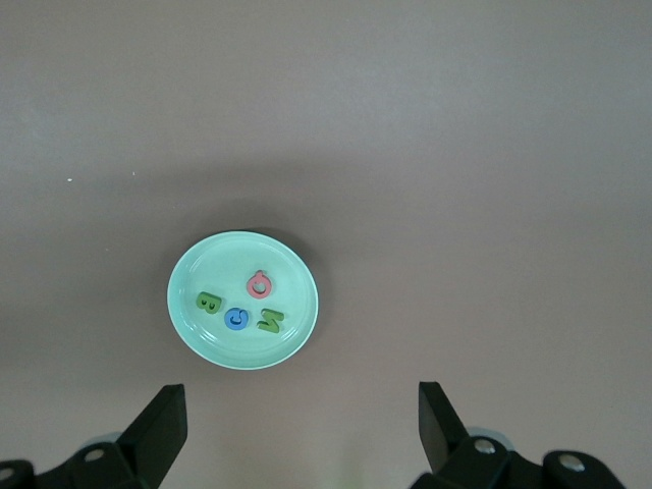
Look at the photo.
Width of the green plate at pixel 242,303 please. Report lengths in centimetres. It measures about 19.8 centimetres.
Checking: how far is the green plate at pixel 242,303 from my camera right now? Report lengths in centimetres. The green plate at pixel 242,303 sits about 54.2 centimetres away.
